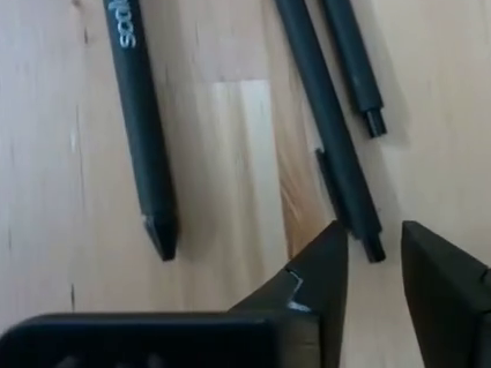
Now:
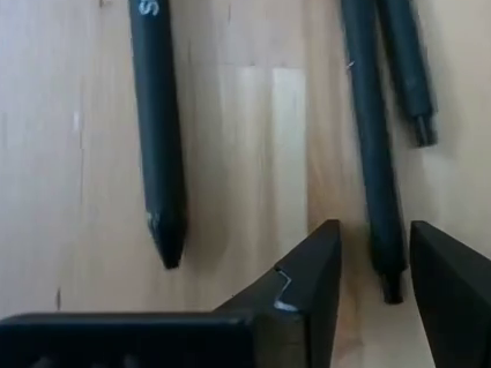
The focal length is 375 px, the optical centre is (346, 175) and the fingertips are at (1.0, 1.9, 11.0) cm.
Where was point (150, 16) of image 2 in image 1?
[130, 48]
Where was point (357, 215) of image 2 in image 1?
[326, 202]
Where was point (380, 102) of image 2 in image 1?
[336, 102]
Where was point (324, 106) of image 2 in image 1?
[287, 110]
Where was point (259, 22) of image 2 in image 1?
[224, 42]
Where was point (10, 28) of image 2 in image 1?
[11, 67]
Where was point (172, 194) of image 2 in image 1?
[164, 196]
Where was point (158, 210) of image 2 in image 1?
[152, 212]
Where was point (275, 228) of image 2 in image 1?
[256, 220]
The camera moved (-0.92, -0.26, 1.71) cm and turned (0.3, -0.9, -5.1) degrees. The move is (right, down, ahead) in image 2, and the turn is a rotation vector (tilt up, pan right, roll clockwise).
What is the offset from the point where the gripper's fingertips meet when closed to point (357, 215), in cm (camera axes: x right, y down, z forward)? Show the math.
Match in image 1: (326, 202)
Lens distortion: small
Corrected for the turn = (326, 202) rotated by (-0.3, 0.9, 5.1) degrees = (329, 202)
Disparity in x = 329 - 357 = -28 px
Pixels from centre = 329 - 346 = -17 px
Depth = (focal length * move right - pixels from centre * move ahead) / disparity = (375 * (-0.92) - (-17) * 1.71) / (-28) = (-345 - (-29.07)) / (-28) = -315.93 / (-28) = 11.3 cm
Right of the camera = (x - centre x) * depth / focal length = (357 - 346) * 11.3 / 375 = 0.3 cm
Down from the camera = (y - centre y) * depth / focal length = (215 - 175) * 11.3 / 375 = 1.2 cm
Offset = (right, down, depth) - fingertips = (0.3, 1.2, 11.3) - (1.0, 1.9, 11.0) = (-0.7, -0.7, 0.3) cm
Is that point where the fingertips would close? maybe
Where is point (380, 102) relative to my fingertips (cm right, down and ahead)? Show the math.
Match in image 1: (336, 102)
Lens distortion: small
Corrected for the turn = (336, 102) rotated by (-0.3, 0.9, 5.1) degrees = (348, 104)
Disparity in x = 348 - 380 = -32 px
Pixels from centre = 348 - 346 = 2 px
Depth = (focal length * move right - pixels from centre * move ahead) / disparity = (375 * (-0.92) - 2 * 1.71) / (-32) = (-345 - 3.42) / (-32) = -348.42 / (-32) = 10.9 cm
Right of the camera = (x - centre x) * depth / focal length = (380 - 346) * 10.9 / 375 = 1.0 cm
Down from the camera = (y - centre y) * depth / focal length = (102 - 175) * 10.9 / 375 = -2.1 cm
Offset = (right, down, depth) - fingertips = (1.0, -2.1, 10.9) - (1.0, 1.9, 11.0) = (0.0, -4.0, -0.1) cm
Is that point where the fingertips would close? no
